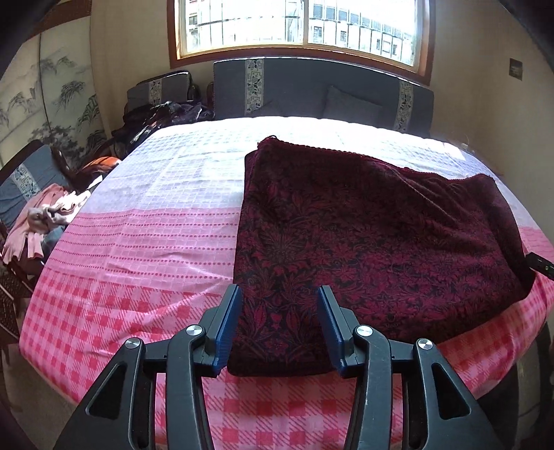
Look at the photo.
Let me know the depth of the bed at x=138, y=262. Give it in centimeters. 22.5 centimetres
The point at x=391, y=249 — depth in centimeters? 18.7 centimetres
Locate the dark red patterned cloth and estimate the distance from the camera (centimeters). x=364, y=235, 19.3 centimetres
